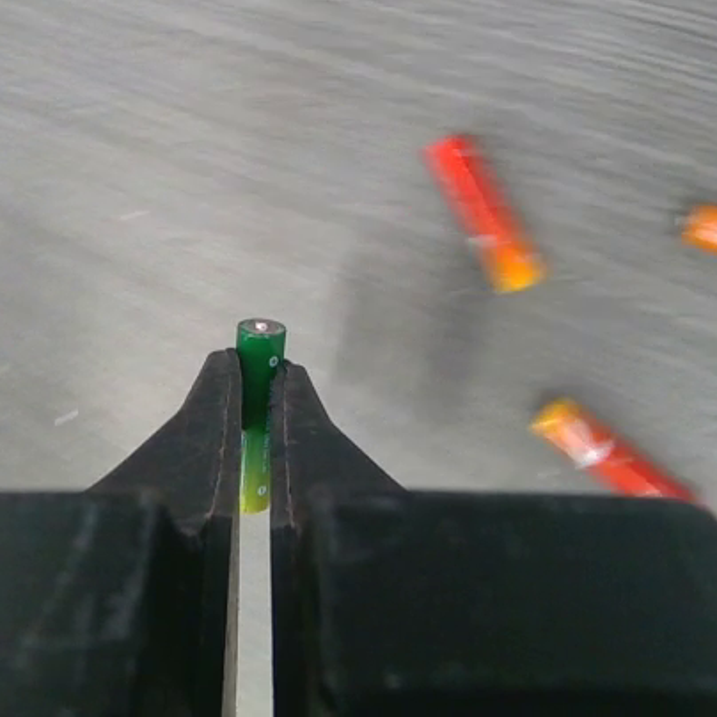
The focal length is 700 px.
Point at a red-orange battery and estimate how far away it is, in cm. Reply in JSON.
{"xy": [512, 263], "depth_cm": 17.4}
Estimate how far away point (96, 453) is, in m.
0.24
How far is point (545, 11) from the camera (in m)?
0.17
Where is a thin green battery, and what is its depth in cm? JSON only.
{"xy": [260, 343], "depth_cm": 14.0}
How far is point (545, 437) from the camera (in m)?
0.18
